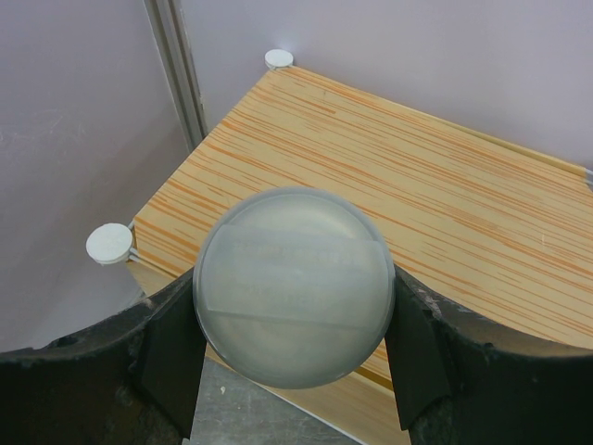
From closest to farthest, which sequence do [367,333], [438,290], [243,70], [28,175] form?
[367,333] < [438,290] < [28,175] < [243,70]

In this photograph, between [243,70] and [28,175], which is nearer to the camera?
[28,175]

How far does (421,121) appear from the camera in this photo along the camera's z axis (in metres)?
0.411

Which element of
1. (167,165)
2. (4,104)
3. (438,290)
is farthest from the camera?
(167,165)

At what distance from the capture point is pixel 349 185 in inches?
13.75

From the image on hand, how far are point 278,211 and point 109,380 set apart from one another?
0.232 ft

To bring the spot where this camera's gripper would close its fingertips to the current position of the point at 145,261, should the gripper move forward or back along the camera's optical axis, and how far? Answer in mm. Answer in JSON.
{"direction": "forward", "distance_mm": 143}

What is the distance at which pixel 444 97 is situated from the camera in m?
0.422

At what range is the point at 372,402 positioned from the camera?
0.288m

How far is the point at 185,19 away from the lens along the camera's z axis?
48.0 cm

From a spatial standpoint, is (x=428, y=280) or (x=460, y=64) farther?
(x=460, y=64)

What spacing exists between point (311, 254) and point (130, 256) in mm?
231

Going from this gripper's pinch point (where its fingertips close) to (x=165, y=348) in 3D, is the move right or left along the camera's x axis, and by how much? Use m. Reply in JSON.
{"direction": "left", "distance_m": 0.033}

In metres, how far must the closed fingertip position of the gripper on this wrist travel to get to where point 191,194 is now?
0.209

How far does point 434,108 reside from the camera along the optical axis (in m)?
0.438

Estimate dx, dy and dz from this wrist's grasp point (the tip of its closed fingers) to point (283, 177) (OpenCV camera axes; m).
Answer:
(-0.015, -0.062, 0.198)

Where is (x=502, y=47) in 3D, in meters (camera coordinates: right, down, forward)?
(0.199, -0.173, 0.356)

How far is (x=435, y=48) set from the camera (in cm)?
38.2

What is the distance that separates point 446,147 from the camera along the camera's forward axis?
0.392 m

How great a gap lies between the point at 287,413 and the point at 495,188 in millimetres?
408

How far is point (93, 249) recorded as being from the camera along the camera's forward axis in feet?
0.940

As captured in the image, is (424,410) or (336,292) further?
(336,292)

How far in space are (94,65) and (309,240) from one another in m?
0.416

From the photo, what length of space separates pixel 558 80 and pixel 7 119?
0.537m

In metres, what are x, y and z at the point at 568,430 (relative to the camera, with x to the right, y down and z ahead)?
(0.034, 0.026, 0.045)

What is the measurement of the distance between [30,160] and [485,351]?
1.481 feet

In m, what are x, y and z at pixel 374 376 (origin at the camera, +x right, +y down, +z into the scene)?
(0.051, 0.110, 0.254)
